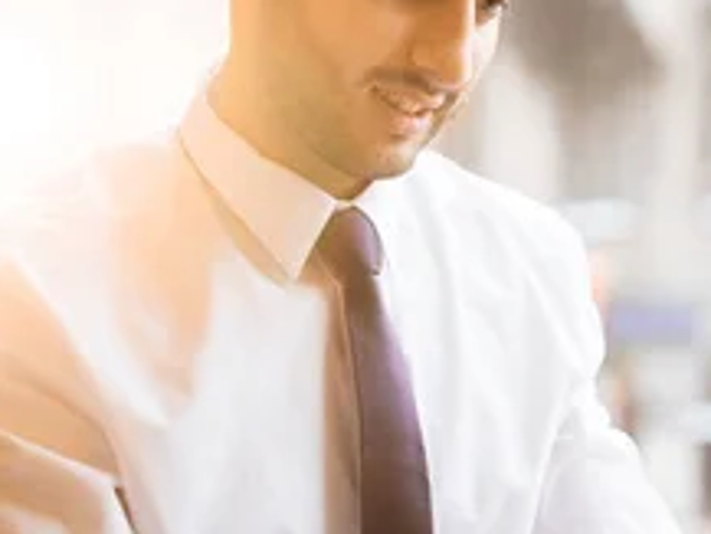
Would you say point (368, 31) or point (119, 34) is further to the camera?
point (119, 34)

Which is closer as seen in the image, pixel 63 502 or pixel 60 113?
pixel 63 502

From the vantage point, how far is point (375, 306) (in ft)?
5.10

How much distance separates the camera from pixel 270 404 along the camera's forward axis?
1553 millimetres

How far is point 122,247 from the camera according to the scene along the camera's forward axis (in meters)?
1.57

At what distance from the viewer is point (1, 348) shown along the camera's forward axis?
1.48 metres

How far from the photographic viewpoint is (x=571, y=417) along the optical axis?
1748 millimetres

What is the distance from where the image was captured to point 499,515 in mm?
1648

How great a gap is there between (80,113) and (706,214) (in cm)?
260

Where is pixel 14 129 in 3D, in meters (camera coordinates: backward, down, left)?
(-4.71, -0.30, 0.74)

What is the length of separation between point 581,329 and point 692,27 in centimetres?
738

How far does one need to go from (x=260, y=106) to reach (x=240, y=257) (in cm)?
13

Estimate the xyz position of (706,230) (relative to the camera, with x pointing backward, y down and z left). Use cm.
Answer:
(-881, -15, -144)

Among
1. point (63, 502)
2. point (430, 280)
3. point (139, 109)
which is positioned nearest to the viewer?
point (63, 502)

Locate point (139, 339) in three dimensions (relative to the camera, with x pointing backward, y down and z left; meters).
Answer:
(-1.54, 0.05, 0.15)

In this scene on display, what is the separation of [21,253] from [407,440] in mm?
300

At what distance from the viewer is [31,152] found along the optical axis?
15.2 feet

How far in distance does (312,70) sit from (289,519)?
33 cm

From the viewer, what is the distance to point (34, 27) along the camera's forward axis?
8.66 metres

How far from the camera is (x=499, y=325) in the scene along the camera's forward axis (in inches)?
67.2

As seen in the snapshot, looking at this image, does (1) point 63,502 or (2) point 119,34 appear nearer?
(1) point 63,502

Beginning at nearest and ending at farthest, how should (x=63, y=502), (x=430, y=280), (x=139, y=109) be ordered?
(x=63, y=502)
(x=430, y=280)
(x=139, y=109)

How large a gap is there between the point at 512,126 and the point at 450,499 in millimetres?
7362
